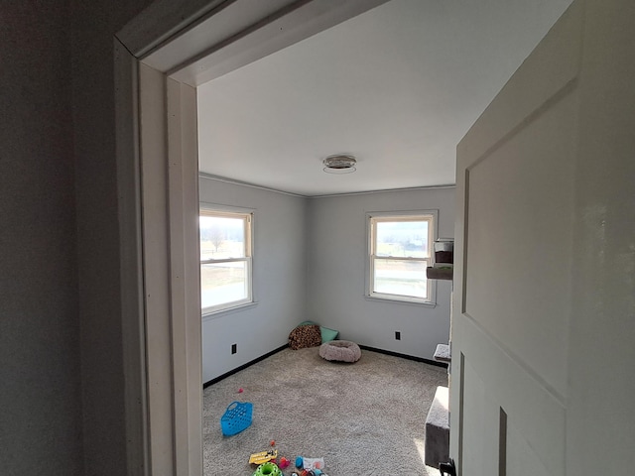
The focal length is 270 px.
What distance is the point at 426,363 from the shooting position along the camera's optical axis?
3.68 metres

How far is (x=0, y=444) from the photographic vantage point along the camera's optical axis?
52 centimetres

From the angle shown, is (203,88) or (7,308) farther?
(203,88)

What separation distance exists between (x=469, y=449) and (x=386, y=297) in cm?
327

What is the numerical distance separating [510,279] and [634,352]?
0.32 meters

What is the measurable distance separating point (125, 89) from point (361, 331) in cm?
419

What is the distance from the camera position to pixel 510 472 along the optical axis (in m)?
0.58

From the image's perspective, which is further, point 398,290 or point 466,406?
point 398,290

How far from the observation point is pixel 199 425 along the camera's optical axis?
2.09 feet

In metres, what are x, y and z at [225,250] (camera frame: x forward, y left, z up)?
(3.37, 1.15, -0.16)

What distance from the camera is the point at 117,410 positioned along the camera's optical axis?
57 centimetres

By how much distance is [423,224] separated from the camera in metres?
3.78

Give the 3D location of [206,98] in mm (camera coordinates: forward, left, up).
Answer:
(1273, 523, 659)

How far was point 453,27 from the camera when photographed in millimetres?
833

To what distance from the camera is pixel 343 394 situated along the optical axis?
298 cm

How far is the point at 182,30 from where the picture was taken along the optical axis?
0.45 meters

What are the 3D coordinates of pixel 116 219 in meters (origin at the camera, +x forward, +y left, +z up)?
(0.55, 0.41, 0.04)

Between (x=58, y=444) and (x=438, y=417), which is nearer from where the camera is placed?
(x=58, y=444)

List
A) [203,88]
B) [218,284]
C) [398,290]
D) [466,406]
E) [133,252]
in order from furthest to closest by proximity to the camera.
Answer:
[398,290] > [218,284] > [203,88] > [466,406] > [133,252]

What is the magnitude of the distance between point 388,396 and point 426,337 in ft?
3.62

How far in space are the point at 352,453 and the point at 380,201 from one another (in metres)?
2.98

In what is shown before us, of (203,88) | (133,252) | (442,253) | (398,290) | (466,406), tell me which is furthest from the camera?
(398,290)

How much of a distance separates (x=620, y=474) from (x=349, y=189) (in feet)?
12.1
